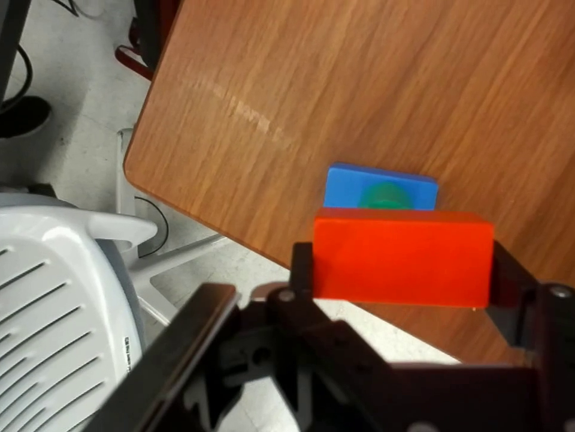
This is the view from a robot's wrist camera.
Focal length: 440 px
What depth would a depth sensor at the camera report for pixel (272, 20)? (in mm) 253 millimeters
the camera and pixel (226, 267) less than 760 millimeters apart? no
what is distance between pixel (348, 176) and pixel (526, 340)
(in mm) 127 millimeters
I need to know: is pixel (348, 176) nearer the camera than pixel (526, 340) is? no
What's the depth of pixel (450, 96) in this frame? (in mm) 237 millimeters
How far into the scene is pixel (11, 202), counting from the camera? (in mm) 593 millimeters
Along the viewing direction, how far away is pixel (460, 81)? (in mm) 234 millimeters
